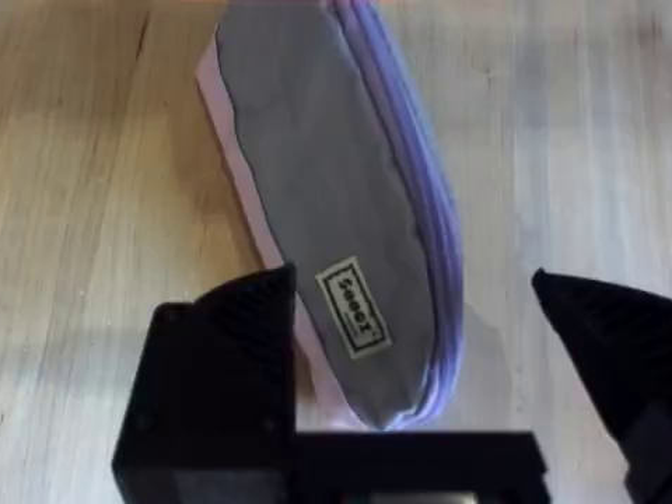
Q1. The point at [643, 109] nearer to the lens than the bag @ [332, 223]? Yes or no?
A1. no

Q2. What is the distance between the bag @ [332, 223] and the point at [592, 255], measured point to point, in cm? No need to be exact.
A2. about 19 cm

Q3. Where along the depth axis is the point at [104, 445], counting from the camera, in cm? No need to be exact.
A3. about 23 cm

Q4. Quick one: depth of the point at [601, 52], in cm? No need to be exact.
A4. about 36 cm

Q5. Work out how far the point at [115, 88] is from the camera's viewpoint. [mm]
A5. about 272 mm

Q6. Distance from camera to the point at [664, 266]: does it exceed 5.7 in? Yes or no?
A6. yes

